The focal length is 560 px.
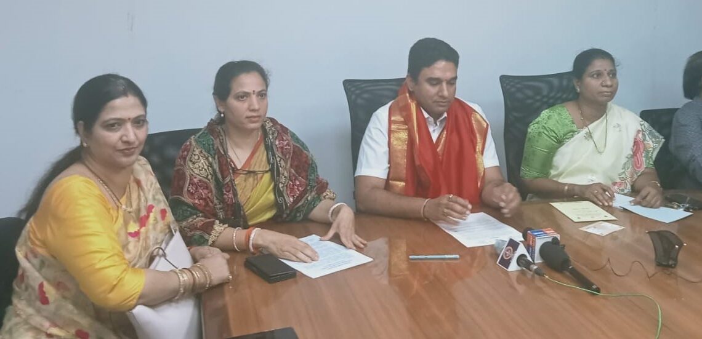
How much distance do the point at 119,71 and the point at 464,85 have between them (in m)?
1.68

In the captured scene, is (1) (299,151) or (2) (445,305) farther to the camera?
(1) (299,151)

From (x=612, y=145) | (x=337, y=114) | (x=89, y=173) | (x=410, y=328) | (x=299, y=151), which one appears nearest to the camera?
(x=410, y=328)

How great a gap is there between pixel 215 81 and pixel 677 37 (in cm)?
268

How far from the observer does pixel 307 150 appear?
6.59ft

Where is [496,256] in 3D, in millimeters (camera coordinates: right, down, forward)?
(387, 233, 1498)

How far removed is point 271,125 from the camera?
1941mm

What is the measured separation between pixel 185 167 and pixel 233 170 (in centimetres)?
16

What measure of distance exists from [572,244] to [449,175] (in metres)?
0.63

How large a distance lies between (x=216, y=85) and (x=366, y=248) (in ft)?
2.46

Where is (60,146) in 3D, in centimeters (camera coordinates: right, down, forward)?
(-128, -10, 247)

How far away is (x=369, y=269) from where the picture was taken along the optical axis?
4.72ft

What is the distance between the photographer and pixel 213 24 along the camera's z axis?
251cm

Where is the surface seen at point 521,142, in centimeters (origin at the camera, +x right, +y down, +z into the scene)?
(76, -12, 251)

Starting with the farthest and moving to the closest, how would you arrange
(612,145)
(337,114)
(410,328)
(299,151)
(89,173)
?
(337,114) → (612,145) → (299,151) → (89,173) → (410,328)

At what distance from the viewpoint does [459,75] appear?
2.92m

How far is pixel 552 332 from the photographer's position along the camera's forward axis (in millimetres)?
1118

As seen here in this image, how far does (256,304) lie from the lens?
1.26 m

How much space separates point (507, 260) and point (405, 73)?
158 centimetres

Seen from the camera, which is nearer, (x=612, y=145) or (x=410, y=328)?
(x=410, y=328)

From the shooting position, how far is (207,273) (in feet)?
4.41

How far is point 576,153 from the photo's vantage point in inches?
92.3

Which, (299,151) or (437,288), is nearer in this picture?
(437,288)
